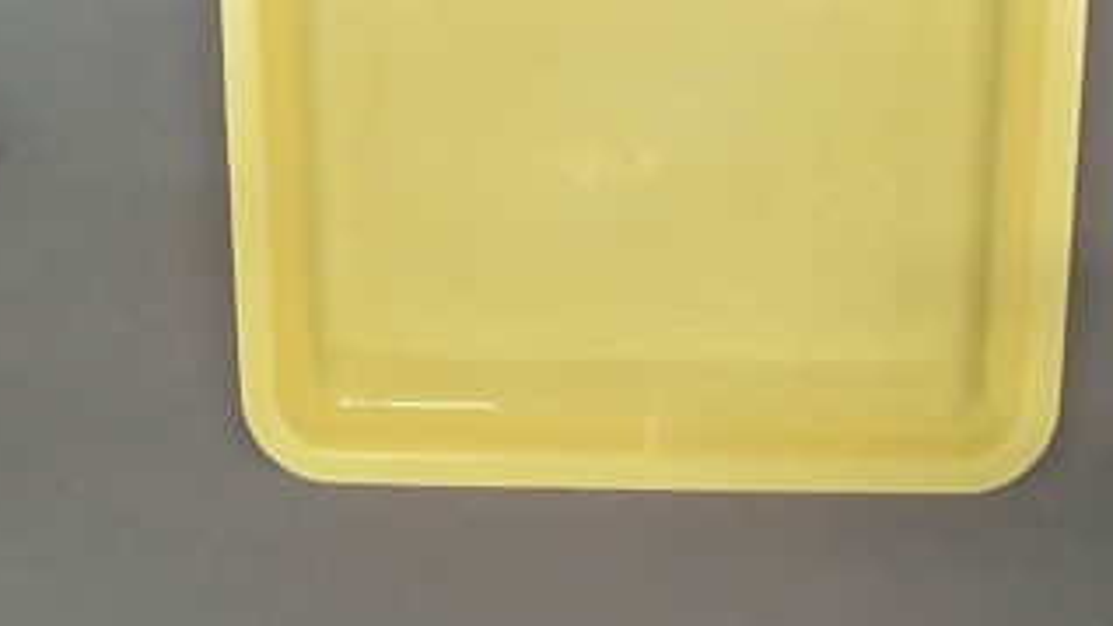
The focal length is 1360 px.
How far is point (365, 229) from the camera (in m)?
0.57
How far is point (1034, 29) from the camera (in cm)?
53.0
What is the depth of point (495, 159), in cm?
56.3
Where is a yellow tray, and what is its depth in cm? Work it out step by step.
Pixel: (652, 141)
Endpoints: (231, 156), (1071, 161)
Size in the image = sqrt((1071 - 231)**2 + (161 - 156)**2) = 840 px
Real size ~ 33.2 cm
Distance = focal length * real size / size in the image = 1360 * 33.2 / 840 = 53.8 cm
